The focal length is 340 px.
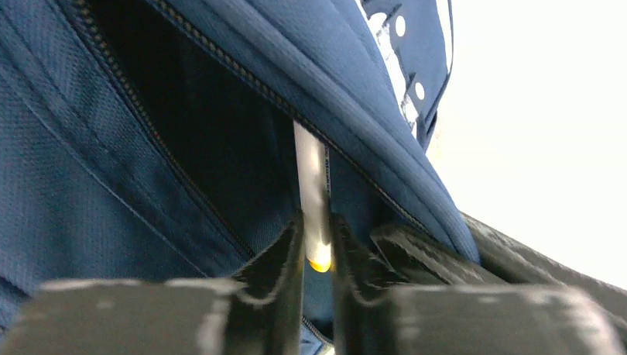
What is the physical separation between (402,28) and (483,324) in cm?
27.2

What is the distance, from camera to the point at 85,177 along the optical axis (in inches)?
3.04

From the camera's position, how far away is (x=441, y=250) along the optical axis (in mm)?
87

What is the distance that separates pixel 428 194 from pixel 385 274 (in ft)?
0.077

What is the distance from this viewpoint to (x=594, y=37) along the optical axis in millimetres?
414

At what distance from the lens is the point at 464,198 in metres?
0.596

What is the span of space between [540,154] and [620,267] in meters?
0.192

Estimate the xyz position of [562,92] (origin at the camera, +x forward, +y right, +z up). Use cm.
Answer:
(45.2, 34.6, 11.8)

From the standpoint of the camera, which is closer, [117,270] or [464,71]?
[117,270]

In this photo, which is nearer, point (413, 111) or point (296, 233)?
point (296, 233)

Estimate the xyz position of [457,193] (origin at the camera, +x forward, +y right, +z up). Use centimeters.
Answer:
(60.1, 26.2, -2.9)

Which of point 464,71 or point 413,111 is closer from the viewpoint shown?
point 413,111

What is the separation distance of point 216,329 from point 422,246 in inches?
2.76

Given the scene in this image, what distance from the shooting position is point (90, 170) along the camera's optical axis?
0.255 ft

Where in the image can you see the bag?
[183, 117]

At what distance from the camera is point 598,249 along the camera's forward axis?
473 mm

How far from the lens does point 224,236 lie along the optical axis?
11.5 cm

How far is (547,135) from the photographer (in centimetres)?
47.8
